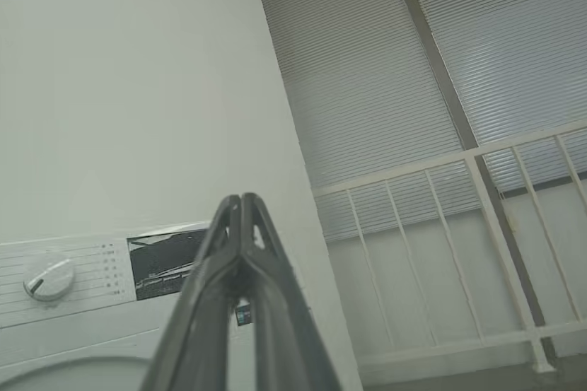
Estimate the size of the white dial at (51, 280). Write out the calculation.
Actual size ~ 5.2 cm
Edges: (37, 259), (62, 295)
Size in pixels = sqrt((62 - 37)**2 + (295 - 259)**2) = 44 px
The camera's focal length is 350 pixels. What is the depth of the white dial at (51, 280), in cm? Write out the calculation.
Depth = focal length * actual size / size in pixels = 350 * 5.2 / 44 = 41.4 cm
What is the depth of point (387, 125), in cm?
122.1
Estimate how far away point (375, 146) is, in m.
1.241
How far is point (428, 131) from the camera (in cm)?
116.7
